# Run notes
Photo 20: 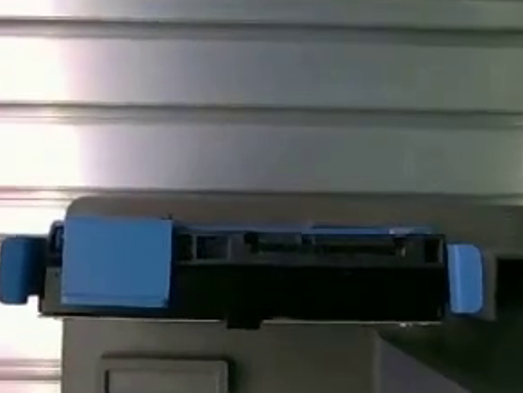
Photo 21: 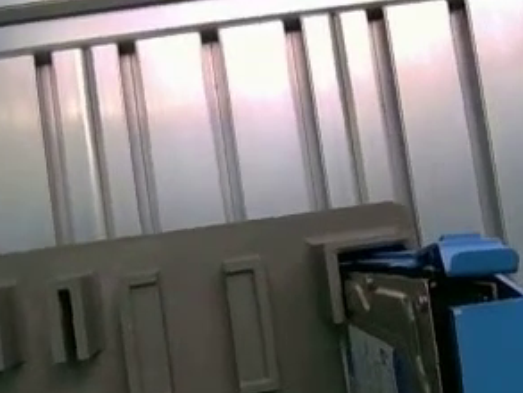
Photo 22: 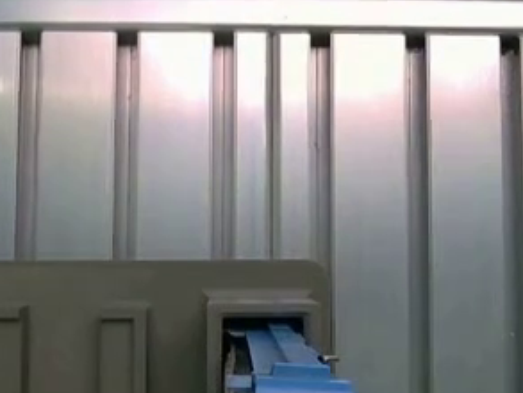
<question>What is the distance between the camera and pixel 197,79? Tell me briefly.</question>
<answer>The distance from the camera to pixel 197,79 is 11.3 inches.</answer>
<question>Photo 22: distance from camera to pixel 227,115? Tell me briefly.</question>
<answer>The range from the camera to pixel 227,115 is 11.4 inches.</answer>
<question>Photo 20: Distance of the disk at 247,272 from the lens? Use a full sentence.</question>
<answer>Measured from the camera, the disk at 247,272 is 6.8 inches away.</answer>
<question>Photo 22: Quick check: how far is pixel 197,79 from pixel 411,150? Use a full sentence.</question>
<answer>Measured in 3D, the distance from pixel 197,79 to pixel 411,150 is 3.6 inches.</answer>
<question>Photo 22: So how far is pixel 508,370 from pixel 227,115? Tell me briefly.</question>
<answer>Between pixel 508,370 and pixel 227,115, the distance is 6.1 inches.</answer>
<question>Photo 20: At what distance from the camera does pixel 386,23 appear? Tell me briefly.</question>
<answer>The image puts pixel 386,23 at a depth of 13.2 inches.</answer>
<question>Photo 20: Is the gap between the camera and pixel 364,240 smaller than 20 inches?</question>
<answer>Yes</answer>
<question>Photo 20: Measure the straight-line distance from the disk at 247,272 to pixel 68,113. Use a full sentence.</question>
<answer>The direct distance between the disk at 247,272 and pixel 68,113 works out to 7.3 inches.</answer>
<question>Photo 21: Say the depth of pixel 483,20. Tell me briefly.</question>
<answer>Pixel 483,20 has a depth from the camera of 13.4 inches.</answer>
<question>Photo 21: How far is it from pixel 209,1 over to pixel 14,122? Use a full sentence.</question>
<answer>The real-world distance between pixel 209,1 and pixel 14,122 is approximately 4.2 inches.</answer>
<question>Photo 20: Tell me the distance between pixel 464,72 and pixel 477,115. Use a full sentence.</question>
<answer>The segment joining pixel 464,72 and pixel 477,115 has a length of 0.8 inches.</answer>
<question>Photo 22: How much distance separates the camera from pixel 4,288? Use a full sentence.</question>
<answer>Seen from the camera, pixel 4,288 lies at a depth of 10.6 inches.</answer>
